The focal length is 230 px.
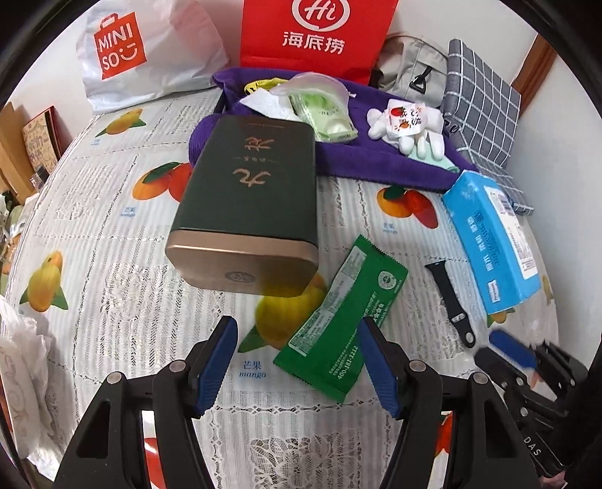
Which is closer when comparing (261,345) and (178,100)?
(261,345)

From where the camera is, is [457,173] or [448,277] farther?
[457,173]

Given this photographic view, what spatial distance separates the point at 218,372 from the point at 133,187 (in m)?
0.199

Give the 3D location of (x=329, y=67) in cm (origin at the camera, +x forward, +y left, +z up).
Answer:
(27.8, -5.2, 31.8)

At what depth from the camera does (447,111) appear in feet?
0.862

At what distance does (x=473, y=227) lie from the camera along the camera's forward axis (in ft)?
0.650

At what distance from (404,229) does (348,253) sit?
74 mm

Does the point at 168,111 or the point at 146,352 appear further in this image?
the point at 168,111

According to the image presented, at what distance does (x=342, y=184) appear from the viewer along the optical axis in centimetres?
21.8

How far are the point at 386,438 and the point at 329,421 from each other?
0.171 ft

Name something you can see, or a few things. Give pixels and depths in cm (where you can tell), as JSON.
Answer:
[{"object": "grey bag", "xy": [409, 67]}, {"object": "red paper bag", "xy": [316, 34]}, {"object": "green packet", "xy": [342, 327], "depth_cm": 15.3}, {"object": "black watch strap", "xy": [450, 296], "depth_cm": 18.8}, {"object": "purple cloth tray", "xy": [376, 157], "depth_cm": 19.8}, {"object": "green pouch", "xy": [323, 113], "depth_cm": 20.4}]

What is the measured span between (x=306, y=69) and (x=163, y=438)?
0.438m

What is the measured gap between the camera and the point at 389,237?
0.204m

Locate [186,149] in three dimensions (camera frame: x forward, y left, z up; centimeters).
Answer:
(20.6, 11.8, 12.0)

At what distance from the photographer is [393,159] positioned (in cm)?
20.0

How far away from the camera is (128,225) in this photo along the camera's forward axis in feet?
0.530

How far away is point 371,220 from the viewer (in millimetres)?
208

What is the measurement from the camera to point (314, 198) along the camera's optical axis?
12.7cm
